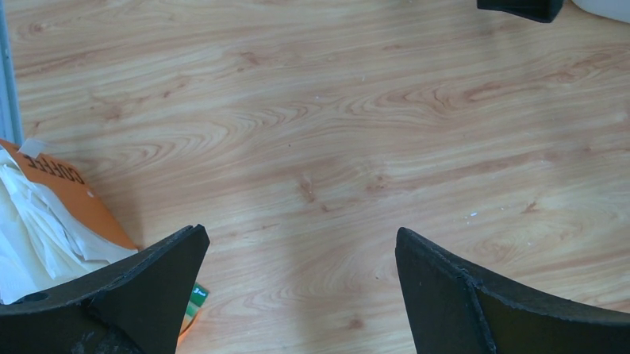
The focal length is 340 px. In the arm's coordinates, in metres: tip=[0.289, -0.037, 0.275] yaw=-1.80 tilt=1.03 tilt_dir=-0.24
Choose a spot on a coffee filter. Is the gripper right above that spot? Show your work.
Coffee filter: at (21, 231)
Spot straight below the gripper: (292, 238)
Gap right in the picture ≈ -0.221 m
Gap up in the picture ≈ 0.001 m
Picture right, in the arm's axes = (cos(yaw), sin(yaw)) = (cos(-1.80), sin(-1.80)) = (-0.227, -0.974)
Picture up, in the arm's axes = (-sin(yaw), cos(yaw)) = (0.974, -0.227)
Move = gap right * picture right + gap up * picture up = -0.221 * (-0.227, -0.974) + 0.001 * (0.974, -0.227) = (0.051, 0.215) m
Goal = tip + move = (0.289, -0.037) + (0.051, 0.215) = (0.340, 0.178) m
Distance to move = sqrt(0.051^2 + 0.215^2) = 0.221 m
Lined up (within 0.02 m)? 0.221 >= 0.02, so no
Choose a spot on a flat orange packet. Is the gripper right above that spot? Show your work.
Flat orange packet: at (69, 195)
Spot straight below the gripper: (292, 238)
Gap right in the picture ≈ -0.224 m
Gap up in the picture ≈ 0.038 m
Picture right, in the arm's axes = (cos(yaw), sin(yaw)) = (cos(-1.80), sin(-1.80)) = (-0.227, -0.974)
Picture up, in the arm's axes = (-sin(yaw), cos(yaw)) = (0.974, -0.227)
Move = gap right * picture right + gap up * picture up = -0.224 * (-0.227, -0.974) + 0.038 * (0.974, -0.227) = (0.088, 0.210) m
Goal = tip + move = (0.289, -0.037) + (0.088, 0.210) = (0.377, 0.173) m
Distance to move = sqrt(0.088^2 + 0.210^2) = 0.228 m
Lined up (within 0.02 m)? 0.228 >= 0.02, so no
